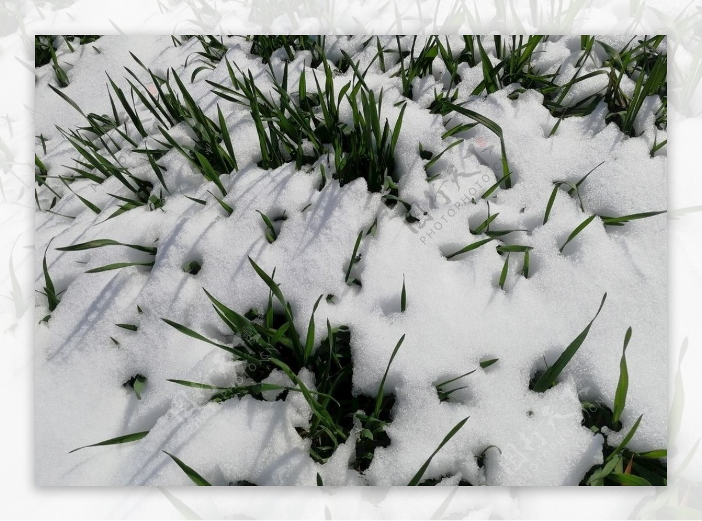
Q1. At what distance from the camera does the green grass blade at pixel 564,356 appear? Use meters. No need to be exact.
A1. 0.48m.

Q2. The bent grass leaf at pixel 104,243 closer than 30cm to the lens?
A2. No.

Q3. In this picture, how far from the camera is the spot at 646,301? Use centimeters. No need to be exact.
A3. 52cm.

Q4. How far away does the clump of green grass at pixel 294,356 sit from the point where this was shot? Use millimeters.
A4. 505mm.

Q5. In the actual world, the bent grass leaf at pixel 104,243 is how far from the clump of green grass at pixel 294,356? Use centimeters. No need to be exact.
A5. 21cm.

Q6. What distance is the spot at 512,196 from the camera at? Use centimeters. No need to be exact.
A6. 54cm.

